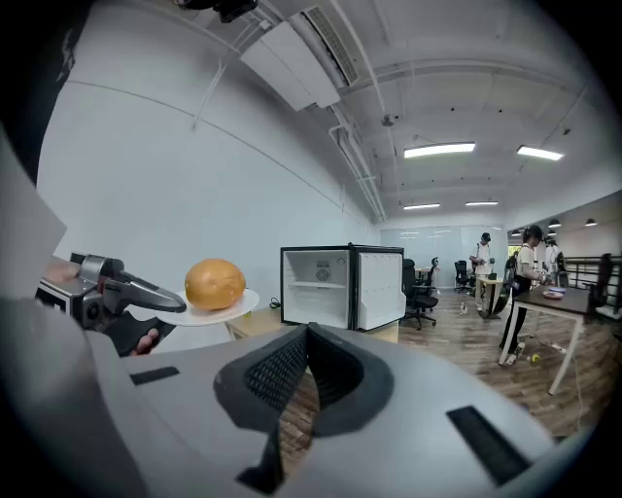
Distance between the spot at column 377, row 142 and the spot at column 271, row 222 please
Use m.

2.860 meters

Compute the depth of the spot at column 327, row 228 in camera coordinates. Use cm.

205.0 centimeters

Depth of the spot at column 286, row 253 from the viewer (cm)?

81.0 centimeters

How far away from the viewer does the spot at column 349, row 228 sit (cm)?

285.8 centimeters

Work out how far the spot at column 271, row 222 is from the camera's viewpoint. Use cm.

120.3 centimeters

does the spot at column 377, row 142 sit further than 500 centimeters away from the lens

no

